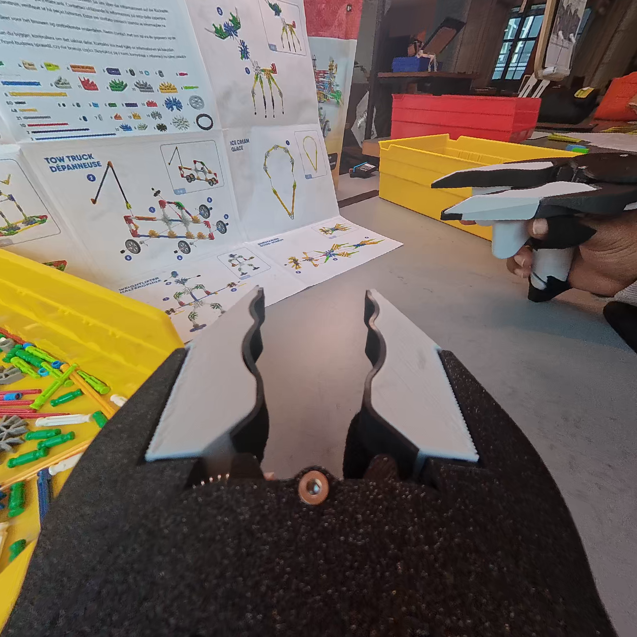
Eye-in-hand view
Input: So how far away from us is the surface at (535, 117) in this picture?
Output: It's 0.628m away.
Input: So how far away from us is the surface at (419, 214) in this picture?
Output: It's 0.511m away.
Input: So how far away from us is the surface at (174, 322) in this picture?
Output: It's 0.273m away.
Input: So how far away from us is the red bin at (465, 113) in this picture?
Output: It's 0.576m away.
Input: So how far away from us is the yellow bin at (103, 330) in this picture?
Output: It's 0.160m away.
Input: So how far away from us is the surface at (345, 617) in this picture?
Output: It's 0.038m away.
